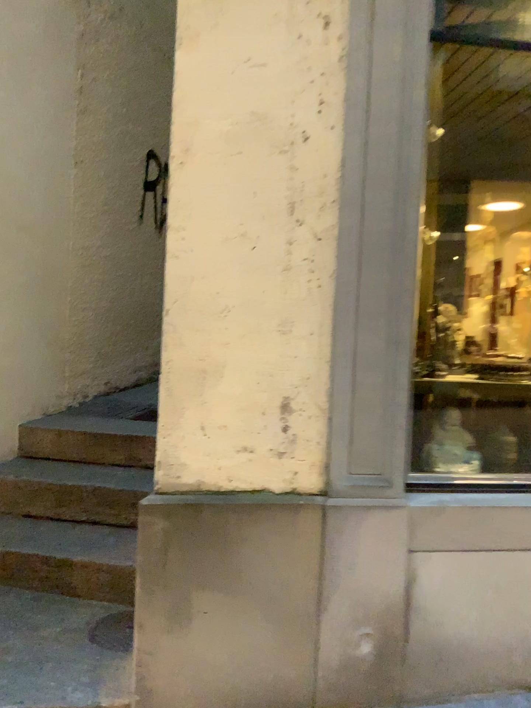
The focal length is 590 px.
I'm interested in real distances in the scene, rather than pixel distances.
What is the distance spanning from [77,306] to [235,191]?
6.67ft

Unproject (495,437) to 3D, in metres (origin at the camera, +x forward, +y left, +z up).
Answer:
(2.16, -0.85, -0.33)

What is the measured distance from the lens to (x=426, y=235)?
70.7 inches

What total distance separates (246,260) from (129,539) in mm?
1462

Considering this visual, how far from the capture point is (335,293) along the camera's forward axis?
69.4 inches

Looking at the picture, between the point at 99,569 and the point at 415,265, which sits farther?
the point at 99,569

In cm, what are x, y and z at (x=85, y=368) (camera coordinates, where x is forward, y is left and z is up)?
(362, 110, -13)

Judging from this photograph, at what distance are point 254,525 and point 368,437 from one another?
0.43m

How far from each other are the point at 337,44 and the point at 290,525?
143cm

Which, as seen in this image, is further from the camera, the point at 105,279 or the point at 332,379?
the point at 105,279

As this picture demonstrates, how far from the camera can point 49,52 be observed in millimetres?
3055

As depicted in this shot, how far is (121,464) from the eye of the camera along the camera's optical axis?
296 cm

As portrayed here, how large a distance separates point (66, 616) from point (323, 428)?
4.27 feet

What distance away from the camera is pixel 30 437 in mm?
3076

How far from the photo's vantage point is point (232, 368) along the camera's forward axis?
5.71 feet

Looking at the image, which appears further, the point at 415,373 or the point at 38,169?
the point at 38,169

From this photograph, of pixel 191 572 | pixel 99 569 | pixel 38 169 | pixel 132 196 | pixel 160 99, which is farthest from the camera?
pixel 160 99

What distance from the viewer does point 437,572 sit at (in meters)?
1.81

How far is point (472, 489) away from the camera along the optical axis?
1.86m

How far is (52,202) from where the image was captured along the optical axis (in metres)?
3.19

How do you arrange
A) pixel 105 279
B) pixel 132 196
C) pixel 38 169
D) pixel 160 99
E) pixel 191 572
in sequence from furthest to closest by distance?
1. pixel 160 99
2. pixel 132 196
3. pixel 105 279
4. pixel 38 169
5. pixel 191 572

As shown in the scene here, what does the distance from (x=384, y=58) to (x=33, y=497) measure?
7.84ft

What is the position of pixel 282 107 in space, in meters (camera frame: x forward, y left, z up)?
(1.73, -0.05, 0.70)
